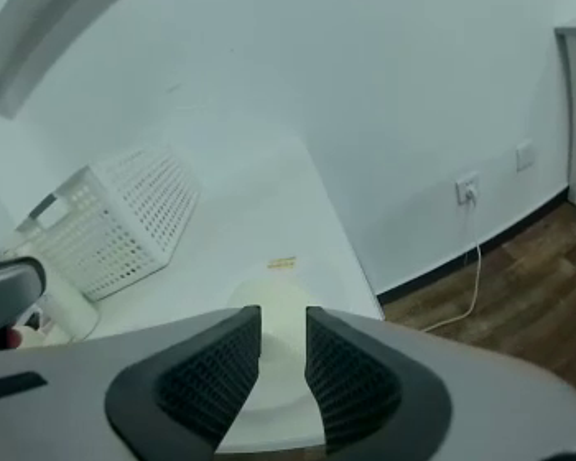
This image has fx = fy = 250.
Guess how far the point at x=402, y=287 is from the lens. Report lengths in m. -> 0.944 metres
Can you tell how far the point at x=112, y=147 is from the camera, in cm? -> 60.4 centimetres
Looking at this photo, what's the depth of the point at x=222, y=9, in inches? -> 16.8 inches
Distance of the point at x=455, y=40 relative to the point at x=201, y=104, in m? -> 0.699 metres
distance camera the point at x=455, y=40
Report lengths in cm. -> 47.0 centimetres
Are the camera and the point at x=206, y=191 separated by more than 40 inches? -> no
